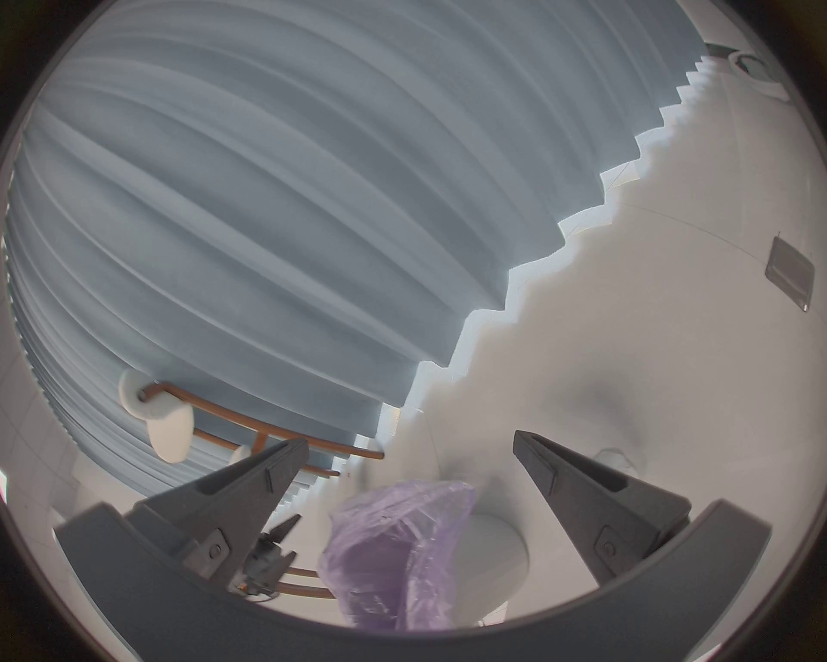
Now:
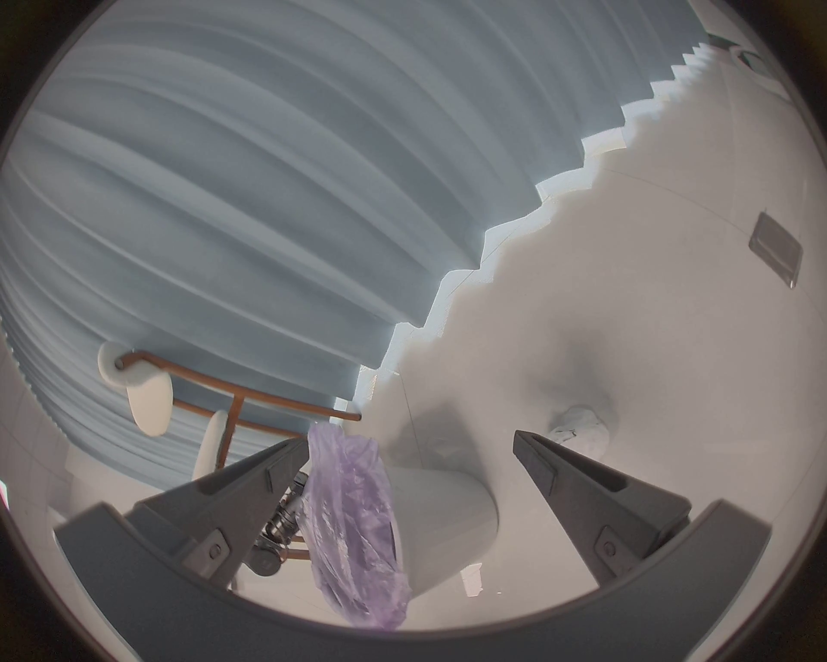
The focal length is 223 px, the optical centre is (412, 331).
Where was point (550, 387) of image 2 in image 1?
[580, 430]
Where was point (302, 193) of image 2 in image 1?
[329, 236]
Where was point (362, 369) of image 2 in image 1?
[384, 406]
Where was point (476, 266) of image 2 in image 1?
[500, 307]
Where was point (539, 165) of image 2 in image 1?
[561, 202]
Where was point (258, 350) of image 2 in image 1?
[281, 386]
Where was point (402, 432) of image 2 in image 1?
[427, 473]
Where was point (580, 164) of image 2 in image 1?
[601, 201]
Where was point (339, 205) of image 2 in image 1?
[366, 248]
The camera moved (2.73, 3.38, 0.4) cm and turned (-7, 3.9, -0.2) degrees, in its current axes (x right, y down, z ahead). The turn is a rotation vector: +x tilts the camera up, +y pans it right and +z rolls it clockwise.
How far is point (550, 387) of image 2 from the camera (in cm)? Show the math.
Match in image 1: (580, 430)
Lens distortion: too large to triangulate
Depth by eye ≈ 32.5 cm
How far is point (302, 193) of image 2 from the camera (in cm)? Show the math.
Match in image 1: (329, 236)
Lens distortion: too large to triangulate
Depth by eye ≈ 38.1 cm
